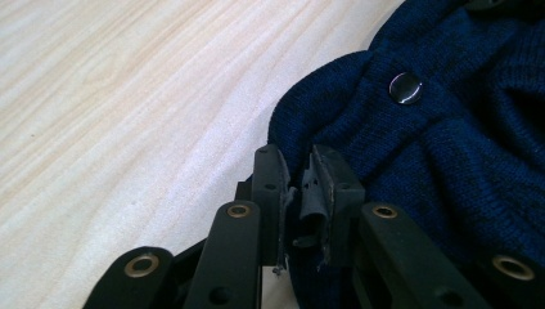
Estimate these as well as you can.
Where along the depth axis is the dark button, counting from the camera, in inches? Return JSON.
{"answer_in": 4}
